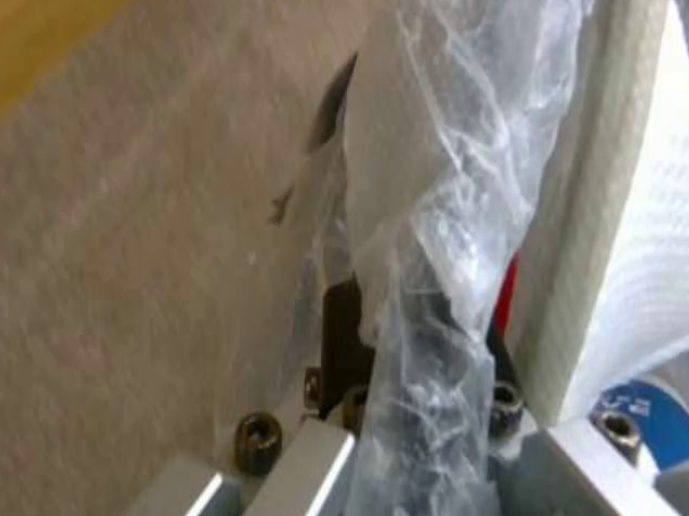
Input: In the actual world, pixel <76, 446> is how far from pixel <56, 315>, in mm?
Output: 88 mm
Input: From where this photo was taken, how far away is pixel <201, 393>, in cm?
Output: 49.4 cm
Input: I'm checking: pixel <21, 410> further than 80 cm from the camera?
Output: no
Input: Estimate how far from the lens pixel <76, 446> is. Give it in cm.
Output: 44.2 cm
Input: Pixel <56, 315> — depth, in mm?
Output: 462 mm
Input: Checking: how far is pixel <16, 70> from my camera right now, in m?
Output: 0.481 m
